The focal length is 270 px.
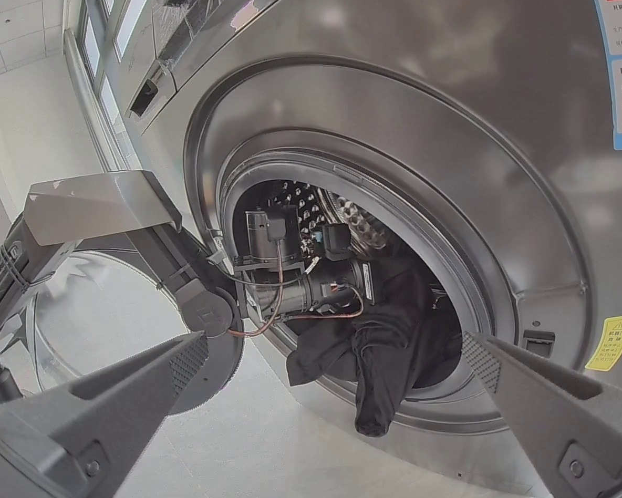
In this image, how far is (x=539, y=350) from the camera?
0.150 m

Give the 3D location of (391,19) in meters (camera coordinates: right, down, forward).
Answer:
(0.035, -0.099, 0.090)

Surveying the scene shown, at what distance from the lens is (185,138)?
269 mm

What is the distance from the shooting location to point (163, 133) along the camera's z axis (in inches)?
11.76

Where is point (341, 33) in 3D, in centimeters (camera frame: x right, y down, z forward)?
(1.4, -10.5, 10.7)

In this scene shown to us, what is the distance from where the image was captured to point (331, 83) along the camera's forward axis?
134 millimetres

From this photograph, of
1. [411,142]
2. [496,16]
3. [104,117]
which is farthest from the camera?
[104,117]

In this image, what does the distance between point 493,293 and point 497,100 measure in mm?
120

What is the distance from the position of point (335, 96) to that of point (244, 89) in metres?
0.081

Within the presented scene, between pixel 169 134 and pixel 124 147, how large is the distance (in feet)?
10.778

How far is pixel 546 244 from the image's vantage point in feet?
0.365

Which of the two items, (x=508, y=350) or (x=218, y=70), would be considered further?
(x=218, y=70)

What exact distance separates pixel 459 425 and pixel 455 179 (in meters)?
0.298

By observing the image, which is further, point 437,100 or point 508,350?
point 437,100

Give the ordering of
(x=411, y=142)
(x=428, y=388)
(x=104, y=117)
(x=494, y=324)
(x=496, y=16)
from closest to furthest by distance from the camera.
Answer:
(x=496, y=16) < (x=411, y=142) < (x=494, y=324) < (x=428, y=388) < (x=104, y=117)

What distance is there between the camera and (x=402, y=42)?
95 mm

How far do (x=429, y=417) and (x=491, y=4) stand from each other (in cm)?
39.3

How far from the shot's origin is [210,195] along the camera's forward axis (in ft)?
1.061

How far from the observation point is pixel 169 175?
1.187ft

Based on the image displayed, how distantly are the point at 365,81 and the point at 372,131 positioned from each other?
29 millimetres

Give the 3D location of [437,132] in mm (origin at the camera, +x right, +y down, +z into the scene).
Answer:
(62, -55, 116)

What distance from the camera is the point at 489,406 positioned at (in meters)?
0.222

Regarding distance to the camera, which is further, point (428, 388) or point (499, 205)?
point (428, 388)
